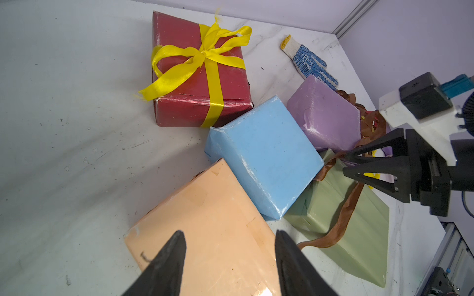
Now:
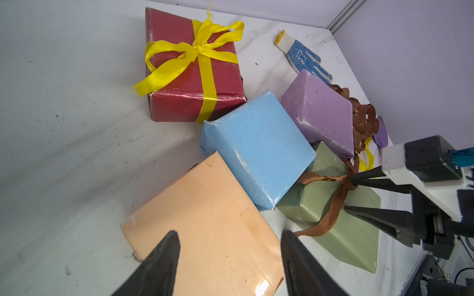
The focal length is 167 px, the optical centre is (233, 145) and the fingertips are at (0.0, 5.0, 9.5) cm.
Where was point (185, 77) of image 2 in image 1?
[192, 83]
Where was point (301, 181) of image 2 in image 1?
[308, 190]
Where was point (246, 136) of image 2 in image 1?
[252, 143]
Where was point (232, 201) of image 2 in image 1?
[238, 210]
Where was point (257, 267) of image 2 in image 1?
[263, 281]
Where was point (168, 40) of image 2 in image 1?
[176, 44]
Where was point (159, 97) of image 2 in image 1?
[165, 103]
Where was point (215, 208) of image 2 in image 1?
[220, 218]
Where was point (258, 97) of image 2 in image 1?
[265, 103]
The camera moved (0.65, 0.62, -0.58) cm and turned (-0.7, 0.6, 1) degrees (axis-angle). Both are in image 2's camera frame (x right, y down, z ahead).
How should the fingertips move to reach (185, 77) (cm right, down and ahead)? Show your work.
In image 1: (192, 83)
Lens distortion: small
Without the rotation = (192, 83) rotated by (0.7, -0.6, -1) degrees = (189, 81)
Parallax in x = 189 - 185 = 4 px, too small to triangulate
Depth ≈ 22.3 cm
Right of the camera ≈ -6.4 cm
Down from the camera ≈ -8.5 cm
From the fingertips = (right, down, depth) - fingertips = (-6.4, -8.5, 22.3) - (0.0, 5.0, 9.5) = (-6.4, -13.5, 12.8) cm
Is that point where the fingertips would close? no
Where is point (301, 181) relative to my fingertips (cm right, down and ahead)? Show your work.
In image 1: (308, 190)
Lens distortion: small
Without the rotation = (308, 190) rotated by (0.7, -0.6, -1) degrees = (306, 186)
Parallax in x = 306 - 301 = 5 px, too small to triangulate
Depth ≈ 26.8 cm
Right of the camera ≈ 10.9 cm
Down from the camera ≈ 5.4 cm
From the fingertips = (right, down, depth) - fingertips = (10.9, 5.4, 26.8) - (0.0, 5.0, 9.5) = (10.9, 0.4, 17.3) cm
Is that point where the fingertips would close? no
